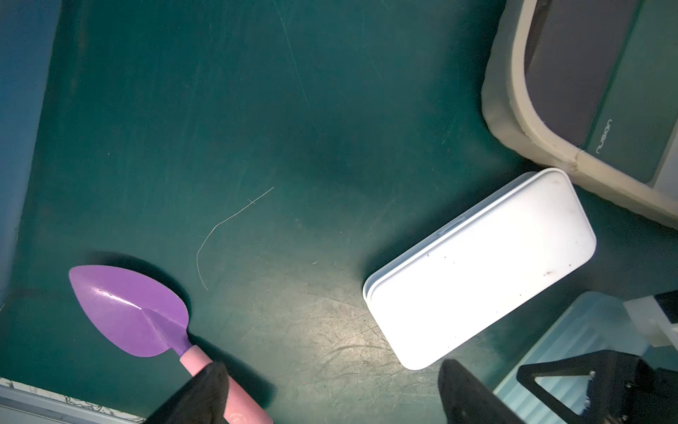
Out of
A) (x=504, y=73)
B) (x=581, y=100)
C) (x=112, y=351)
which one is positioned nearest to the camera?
(x=504, y=73)

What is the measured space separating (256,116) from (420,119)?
143mm

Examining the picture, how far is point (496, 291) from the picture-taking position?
0.674ft

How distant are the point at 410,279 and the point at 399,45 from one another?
7.37 inches

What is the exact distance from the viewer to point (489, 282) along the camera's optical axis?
0.670 feet

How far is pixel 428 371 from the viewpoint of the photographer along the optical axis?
23.8 centimetres

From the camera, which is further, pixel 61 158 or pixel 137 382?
pixel 137 382

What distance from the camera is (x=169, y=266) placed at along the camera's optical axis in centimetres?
21.4

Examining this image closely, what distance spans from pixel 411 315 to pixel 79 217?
29.9 cm

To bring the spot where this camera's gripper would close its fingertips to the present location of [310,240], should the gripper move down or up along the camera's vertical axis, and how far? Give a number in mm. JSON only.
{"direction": "up", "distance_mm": 33}

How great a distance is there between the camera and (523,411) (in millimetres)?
215

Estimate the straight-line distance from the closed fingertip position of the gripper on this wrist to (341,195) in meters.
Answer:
0.139

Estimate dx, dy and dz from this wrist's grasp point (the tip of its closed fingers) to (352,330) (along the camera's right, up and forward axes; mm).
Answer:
(17, -49, 134)

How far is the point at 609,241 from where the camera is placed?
0.771ft

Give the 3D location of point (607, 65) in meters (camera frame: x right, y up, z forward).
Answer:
(0.217, 0.117, 0.189)

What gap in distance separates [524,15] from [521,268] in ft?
0.569

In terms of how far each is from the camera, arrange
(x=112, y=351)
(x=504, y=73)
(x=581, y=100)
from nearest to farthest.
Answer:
(x=504, y=73), (x=581, y=100), (x=112, y=351)

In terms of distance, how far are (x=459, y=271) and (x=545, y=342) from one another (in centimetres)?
12.9

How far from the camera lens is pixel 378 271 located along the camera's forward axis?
0.217 m

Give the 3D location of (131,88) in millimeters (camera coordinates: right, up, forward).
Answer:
(-169, 102, 195)

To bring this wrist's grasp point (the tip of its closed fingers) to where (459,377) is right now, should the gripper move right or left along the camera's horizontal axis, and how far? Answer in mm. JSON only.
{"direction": "right", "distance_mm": 41}

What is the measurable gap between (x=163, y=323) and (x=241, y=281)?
7.6 centimetres

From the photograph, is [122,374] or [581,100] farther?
[122,374]

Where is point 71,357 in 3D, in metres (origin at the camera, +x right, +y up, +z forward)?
(-0.248, -0.120, 0.221)

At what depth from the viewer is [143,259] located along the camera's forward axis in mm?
212

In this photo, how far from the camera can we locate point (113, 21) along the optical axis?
0.189m

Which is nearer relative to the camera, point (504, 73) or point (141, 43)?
point (504, 73)
